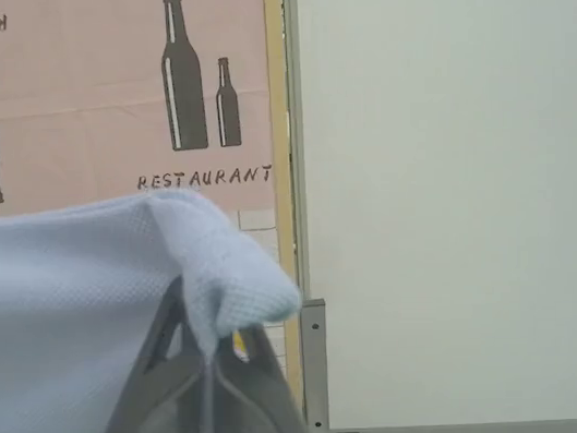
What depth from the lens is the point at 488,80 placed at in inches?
33.08

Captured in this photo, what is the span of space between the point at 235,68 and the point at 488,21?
0.391m

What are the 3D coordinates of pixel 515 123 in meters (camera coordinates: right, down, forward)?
(0.329, -0.135, 0.868)

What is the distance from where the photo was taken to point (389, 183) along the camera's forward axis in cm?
87.9

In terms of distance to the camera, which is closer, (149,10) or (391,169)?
(149,10)

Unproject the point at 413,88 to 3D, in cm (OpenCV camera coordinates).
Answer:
(17.8, -18.4, 83.4)

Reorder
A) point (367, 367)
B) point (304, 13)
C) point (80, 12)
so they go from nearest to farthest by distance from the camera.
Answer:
point (80, 12), point (304, 13), point (367, 367)

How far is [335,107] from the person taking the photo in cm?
83.0

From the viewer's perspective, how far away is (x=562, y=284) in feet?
3.191

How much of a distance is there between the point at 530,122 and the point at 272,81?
1.424 ft

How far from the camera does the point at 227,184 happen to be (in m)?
0.676

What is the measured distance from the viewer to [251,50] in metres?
0.631

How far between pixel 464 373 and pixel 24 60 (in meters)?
0.887

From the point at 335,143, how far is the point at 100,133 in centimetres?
36.5

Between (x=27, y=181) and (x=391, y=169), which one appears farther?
(x=391, y=169)

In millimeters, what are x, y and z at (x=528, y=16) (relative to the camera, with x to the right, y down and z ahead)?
(326, -274, 817)

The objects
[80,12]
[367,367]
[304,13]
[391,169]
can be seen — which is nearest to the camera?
[80,12]

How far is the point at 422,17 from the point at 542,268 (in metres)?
0.457

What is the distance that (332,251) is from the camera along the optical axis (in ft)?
2.989

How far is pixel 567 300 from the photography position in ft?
3.238

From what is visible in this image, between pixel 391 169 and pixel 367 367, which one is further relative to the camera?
pixel 367 367

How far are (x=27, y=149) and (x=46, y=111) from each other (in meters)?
0.056

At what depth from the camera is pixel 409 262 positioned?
93.2 cm
